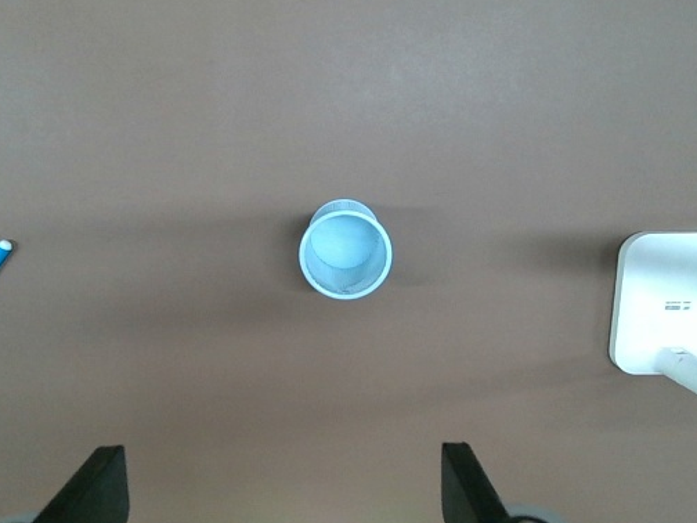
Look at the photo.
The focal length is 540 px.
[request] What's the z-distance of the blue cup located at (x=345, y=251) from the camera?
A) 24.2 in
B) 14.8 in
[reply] A) 24.2 in
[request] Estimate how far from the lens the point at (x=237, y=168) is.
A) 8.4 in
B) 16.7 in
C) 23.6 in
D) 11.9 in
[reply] C) 23.6 in
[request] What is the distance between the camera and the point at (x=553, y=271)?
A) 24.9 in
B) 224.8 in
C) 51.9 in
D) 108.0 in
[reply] A) 24.9 in
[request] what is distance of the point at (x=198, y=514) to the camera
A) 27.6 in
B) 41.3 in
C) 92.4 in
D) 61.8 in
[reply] A) 27.6 in
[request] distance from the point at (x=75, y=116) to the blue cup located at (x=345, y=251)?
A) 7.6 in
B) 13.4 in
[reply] B) 13.4 in
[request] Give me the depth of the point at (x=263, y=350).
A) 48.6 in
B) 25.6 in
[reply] B) 25.6 in
